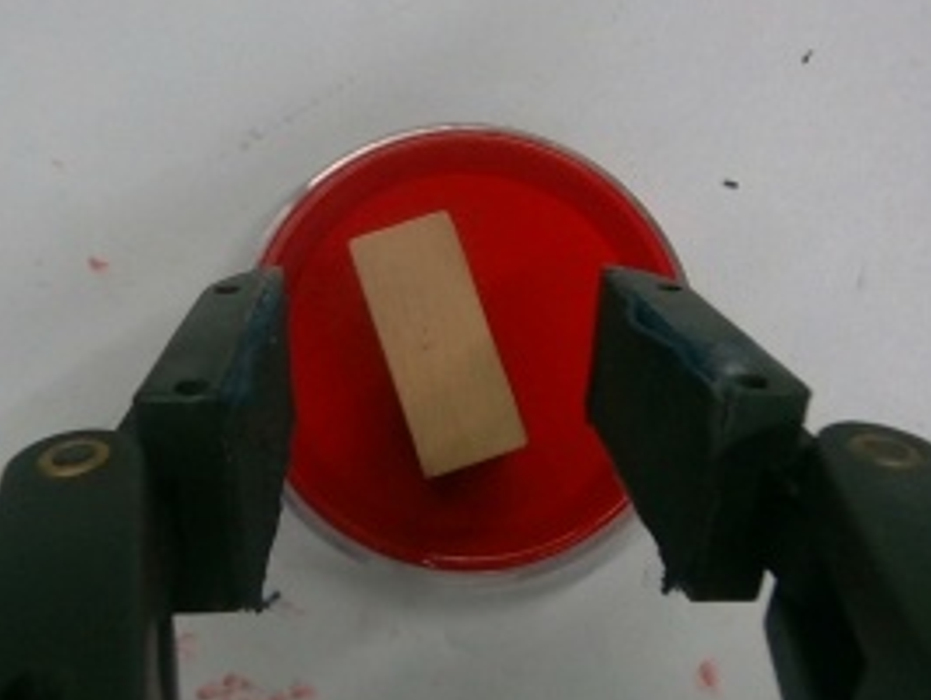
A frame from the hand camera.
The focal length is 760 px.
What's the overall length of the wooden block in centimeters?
3.5 centimeters

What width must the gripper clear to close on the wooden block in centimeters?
1.5 centimeters

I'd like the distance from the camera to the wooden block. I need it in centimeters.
10.8 centimeters

